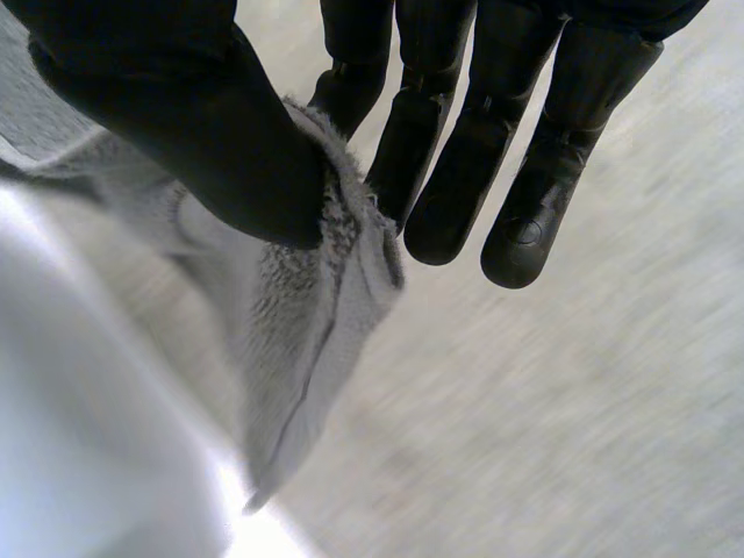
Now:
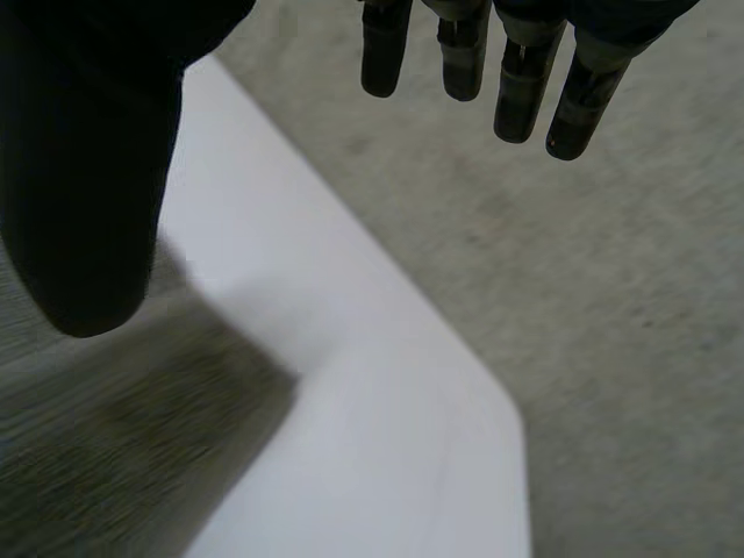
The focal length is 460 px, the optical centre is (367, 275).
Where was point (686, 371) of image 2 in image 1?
out of view
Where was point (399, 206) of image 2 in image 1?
[296, 462]
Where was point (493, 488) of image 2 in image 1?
out of view
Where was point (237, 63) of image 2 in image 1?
[131, 308]
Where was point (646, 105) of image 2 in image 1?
[538, 357]
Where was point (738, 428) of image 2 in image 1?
out of view
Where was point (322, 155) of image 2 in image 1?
[213, 404]
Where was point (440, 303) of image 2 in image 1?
out of view
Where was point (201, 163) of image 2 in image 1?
[37, 446]
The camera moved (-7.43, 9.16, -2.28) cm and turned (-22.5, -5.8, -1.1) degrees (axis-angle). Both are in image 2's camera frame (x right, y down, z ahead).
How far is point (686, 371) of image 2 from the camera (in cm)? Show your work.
In image 1: out of view, so can't triangulate
Estimated depth ≈ 60.1 cm
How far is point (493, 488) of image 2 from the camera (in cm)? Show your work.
In image 1: out of view, so can't triangulate
Estimated depth ≈ 46.7 cm
